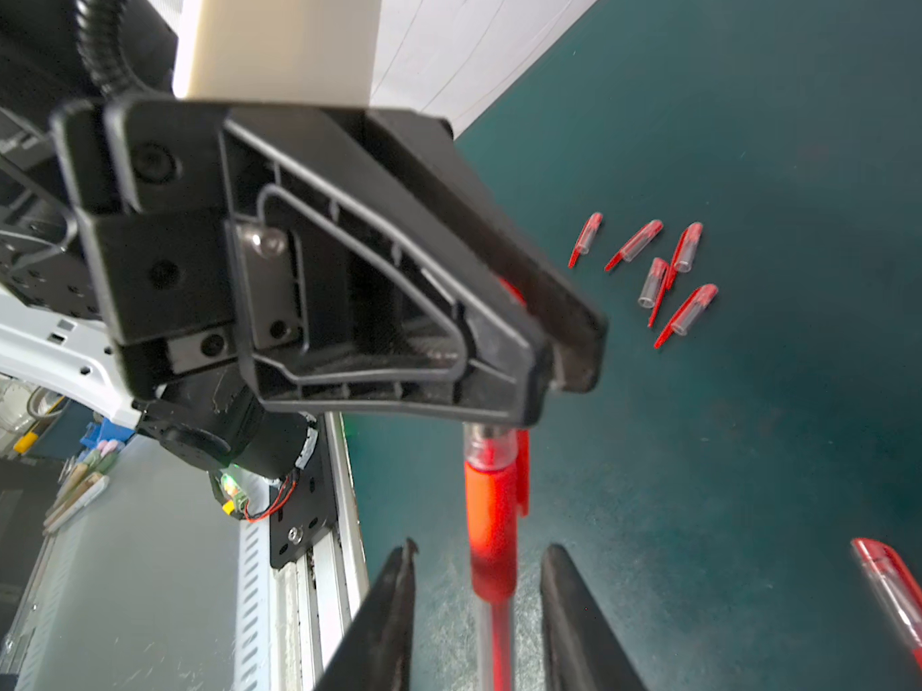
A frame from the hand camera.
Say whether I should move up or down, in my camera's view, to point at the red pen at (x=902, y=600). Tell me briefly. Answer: Down from the camera's view.
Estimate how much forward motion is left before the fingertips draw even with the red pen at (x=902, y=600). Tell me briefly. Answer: 5.2 cm along the approach axis.
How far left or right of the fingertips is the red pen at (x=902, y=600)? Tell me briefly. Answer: 17.2 cm right, roughly.
